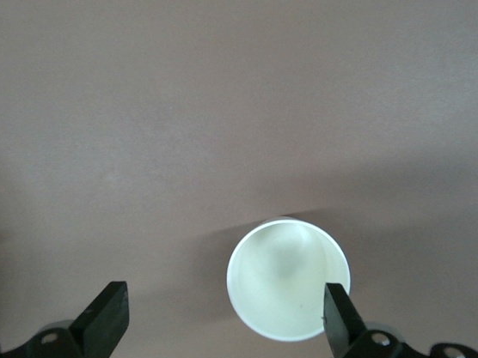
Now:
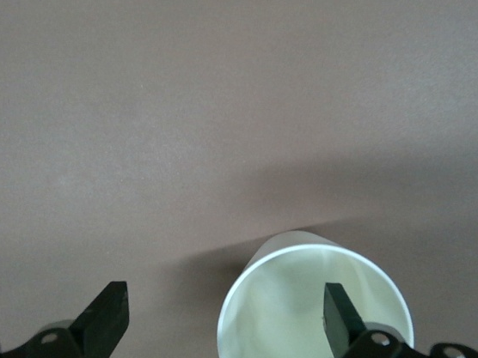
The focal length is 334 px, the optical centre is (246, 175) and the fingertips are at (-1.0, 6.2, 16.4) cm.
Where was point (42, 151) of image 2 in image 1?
[96, 154]
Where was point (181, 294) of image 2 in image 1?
[196, 262]
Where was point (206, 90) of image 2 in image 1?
[219, 112]
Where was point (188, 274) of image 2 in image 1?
[201, 248]
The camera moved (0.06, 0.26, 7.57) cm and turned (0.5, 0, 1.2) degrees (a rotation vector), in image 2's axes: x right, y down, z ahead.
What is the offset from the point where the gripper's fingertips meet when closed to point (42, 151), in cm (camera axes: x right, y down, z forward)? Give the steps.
Match in image 1: (96, 154)
Lens distortion: small
Corrected for the turn = (96, 154) rotated by (-0.5, 0, -1.2) degrees = (96, 160)
Parallax in x = 96 - 42 = 54 px
Pixels from centre = 96 - 246 = -150 px
Depth = (focal length × move right - pixels from centre × move ahead) / parallax = (334 × 0.06 - (-150) × 7.57) / 54 = (20.04 - (-1135.5)) / 54 = 1155.54 / 54 = 21.4 cm
Right of the camera ≈ -13.2 cm
Down from the camera ≈ -1.6 cm
Offset = (right, down, depth) - fingertips = (-13.2, -1.6, 21.4) - (-1.0, 6.2, 16.4) = (-12.2, -7.8, 5.0) cm
If I closed now, would that point be between the fingertips? no
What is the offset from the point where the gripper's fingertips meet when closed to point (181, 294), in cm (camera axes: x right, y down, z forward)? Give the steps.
Match in image 1: (196, 262)
Lens distortion: small
Corrected for the turn = (196, 262) rotated by (-0.5, 0, -1.2) degrees = (198, 266)
Parallax in y = 266 - 294 = -28 px
Pixels from centre = 266 - 175 = 91 px
Depth = (focal length × move down - pixels from centre × move ahead) / parallax = (334 × 0.26 - 91 × 7.57) / (-28) = (86.84 - 688.87) / (-28) = -602.03 / (-28) = 21.5 cm
Right of the camera = (x - centre x) × depth / focal length = (181 - 246) × 21.5 / 334 = -4.2 cm
Down from the camera = (y - centre y) × depth / focal length = (294 - 175) × 21.5 / 334 = 7.7 cm
Offset = (right, down, depth) - fingertips = (-4.2, 7.7, 21.5) - (-1.0, 6.2, 16.4) = (-3.2, 1.5, 5.1) cm
If I closed now, would that point be between the fingertips? no
